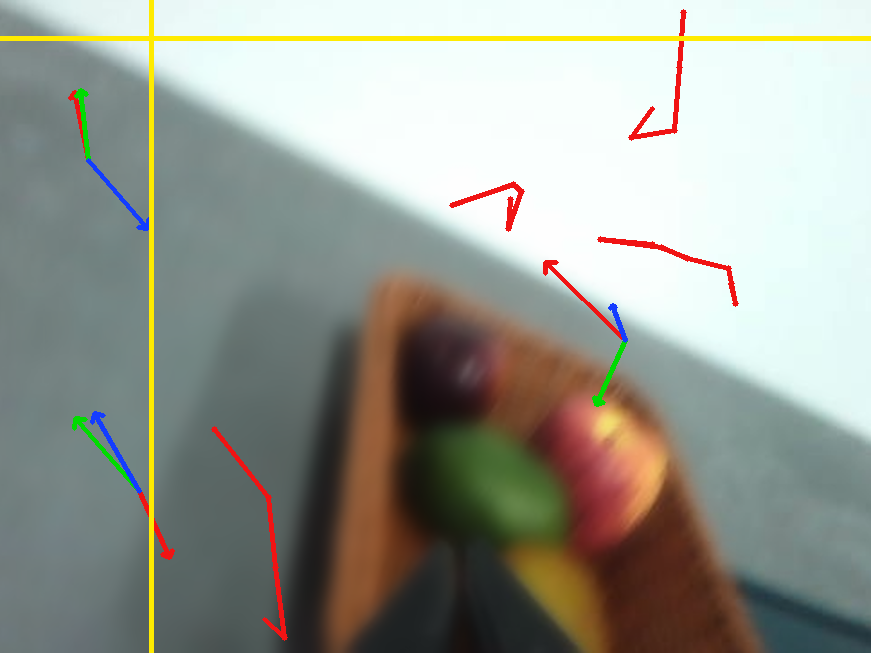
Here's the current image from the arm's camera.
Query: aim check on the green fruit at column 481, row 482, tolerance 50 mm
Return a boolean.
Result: false
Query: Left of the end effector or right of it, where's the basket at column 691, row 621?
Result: right
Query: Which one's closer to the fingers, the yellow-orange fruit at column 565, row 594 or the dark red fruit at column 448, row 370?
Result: the yellow-orange fruit
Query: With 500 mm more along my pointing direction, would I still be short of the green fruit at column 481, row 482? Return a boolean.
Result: false
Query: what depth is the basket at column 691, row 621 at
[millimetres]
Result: 376 mm
